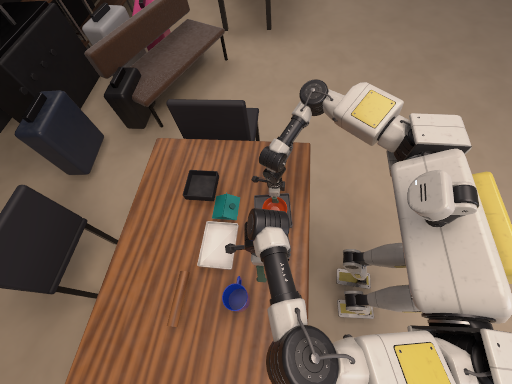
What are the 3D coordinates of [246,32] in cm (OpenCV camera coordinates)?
(-12.5, -209.8, 333.8)

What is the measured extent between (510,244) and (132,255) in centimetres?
134.6

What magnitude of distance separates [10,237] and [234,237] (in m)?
1.097

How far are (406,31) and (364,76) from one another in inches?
38.78

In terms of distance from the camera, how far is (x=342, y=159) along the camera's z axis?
2.269 metres

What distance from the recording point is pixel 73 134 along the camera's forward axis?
2.219 meters

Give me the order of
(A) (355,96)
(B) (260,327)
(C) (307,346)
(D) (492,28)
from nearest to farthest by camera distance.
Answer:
1. (C) (307,346)
2. (A) (355,96)
3. (B) (260,327)
4. (D) (492,28)

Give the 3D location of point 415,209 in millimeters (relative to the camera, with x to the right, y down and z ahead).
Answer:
(330, 36, 525)

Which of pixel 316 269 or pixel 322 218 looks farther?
pixel 322 218

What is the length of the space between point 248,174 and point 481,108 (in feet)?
8.211

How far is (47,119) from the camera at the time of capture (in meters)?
1.983

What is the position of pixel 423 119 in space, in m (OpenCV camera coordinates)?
(0.490, -0.212, 0.742)

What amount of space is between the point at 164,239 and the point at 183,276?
0.236 m

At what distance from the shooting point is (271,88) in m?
2.787

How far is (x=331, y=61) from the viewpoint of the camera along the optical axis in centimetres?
291.6

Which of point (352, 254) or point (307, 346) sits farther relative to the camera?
point (352, 254)

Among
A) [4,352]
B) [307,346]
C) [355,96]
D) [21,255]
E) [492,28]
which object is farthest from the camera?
[492,28]

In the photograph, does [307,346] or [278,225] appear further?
[278,225]

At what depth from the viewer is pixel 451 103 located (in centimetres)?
246.9

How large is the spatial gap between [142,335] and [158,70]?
7.811 ft

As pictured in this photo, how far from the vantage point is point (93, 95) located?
2990 millimetres

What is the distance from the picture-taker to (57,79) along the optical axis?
8.454 ft

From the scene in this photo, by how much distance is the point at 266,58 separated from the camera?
3044 millimetres
